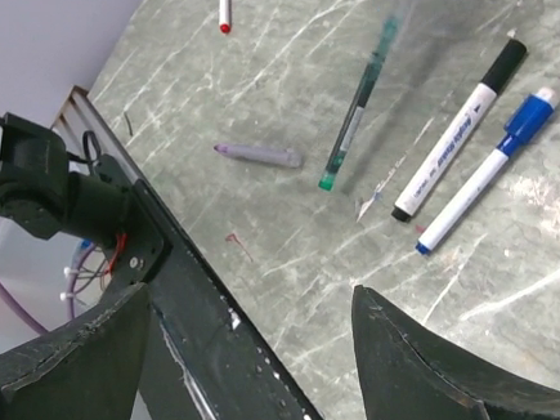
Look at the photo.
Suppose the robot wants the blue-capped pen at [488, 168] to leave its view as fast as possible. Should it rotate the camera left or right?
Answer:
Left.
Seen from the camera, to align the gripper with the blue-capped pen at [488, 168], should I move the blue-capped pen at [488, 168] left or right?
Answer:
Left.
